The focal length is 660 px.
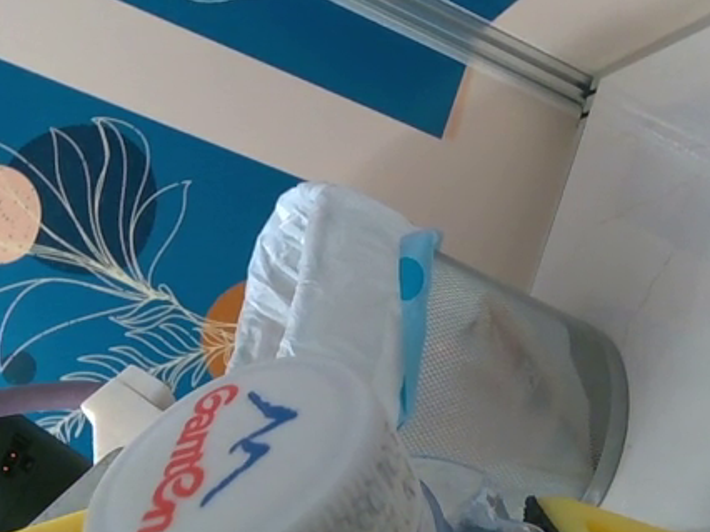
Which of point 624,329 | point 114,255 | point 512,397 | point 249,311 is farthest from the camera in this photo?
point 114,255

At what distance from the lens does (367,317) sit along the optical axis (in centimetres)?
41.9

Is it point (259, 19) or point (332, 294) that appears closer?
point (332, 294)

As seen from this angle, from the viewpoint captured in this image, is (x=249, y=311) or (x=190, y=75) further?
(x=190, y=75)

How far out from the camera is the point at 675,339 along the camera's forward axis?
487 mm

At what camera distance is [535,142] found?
2.717ft

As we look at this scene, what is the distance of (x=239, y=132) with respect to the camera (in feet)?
2.409

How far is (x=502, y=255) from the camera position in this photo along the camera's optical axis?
80.9 centimetres

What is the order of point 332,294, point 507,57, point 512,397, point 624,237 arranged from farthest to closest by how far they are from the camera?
1. point 507,57
2. point 624,237
3. point 512,397
4. point 332,294

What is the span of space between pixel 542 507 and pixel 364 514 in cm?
3.6

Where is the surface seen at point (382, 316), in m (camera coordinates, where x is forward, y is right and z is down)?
(0.424, 0.018, 0.033)

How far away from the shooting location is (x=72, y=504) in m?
0.116

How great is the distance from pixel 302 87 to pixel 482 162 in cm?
23.5

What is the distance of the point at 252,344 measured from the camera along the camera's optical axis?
2.078ft

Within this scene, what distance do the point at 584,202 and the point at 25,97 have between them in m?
0.589

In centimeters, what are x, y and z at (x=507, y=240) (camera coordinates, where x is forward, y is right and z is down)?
(81.2, 18.8, -3.0)

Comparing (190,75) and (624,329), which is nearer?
(624,329)

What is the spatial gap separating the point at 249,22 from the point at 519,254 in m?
0.419

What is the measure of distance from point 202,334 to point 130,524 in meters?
0.668

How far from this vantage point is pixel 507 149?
818 mm

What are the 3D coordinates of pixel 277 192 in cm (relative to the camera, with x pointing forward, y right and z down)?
(74.3, -8.7, -8.2)

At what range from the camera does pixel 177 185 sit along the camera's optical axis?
0.714 m

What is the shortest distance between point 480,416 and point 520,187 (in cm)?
42.8
